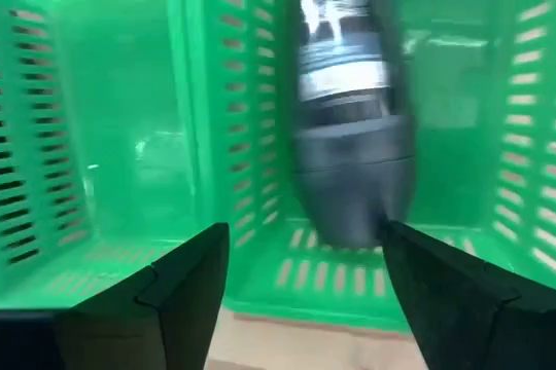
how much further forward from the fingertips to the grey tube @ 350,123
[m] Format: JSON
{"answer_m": 0.012}
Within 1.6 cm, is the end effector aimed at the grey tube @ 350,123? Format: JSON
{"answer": false}
